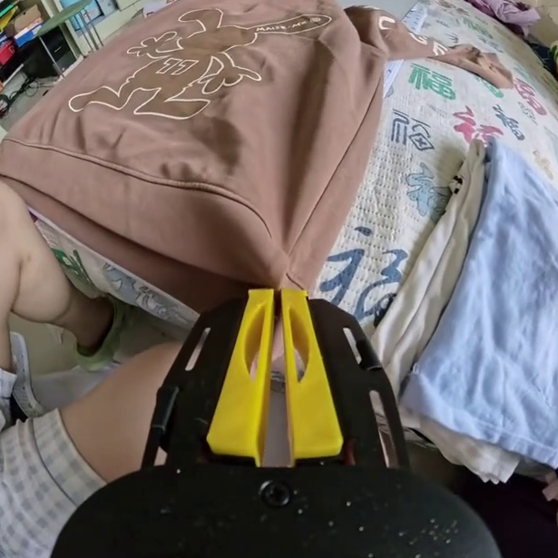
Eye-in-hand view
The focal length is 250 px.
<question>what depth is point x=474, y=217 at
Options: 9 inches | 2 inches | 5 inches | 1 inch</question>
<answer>9 inches</answer>
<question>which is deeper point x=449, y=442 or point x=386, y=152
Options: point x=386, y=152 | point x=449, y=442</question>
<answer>point x=386, y=152</answer>
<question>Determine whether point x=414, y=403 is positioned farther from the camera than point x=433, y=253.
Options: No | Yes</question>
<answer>No</answer>
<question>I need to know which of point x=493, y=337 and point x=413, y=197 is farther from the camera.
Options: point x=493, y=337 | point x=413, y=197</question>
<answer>point x=413, y=197</answer>
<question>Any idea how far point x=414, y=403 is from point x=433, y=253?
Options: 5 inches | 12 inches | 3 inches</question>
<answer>5 inches</answer>
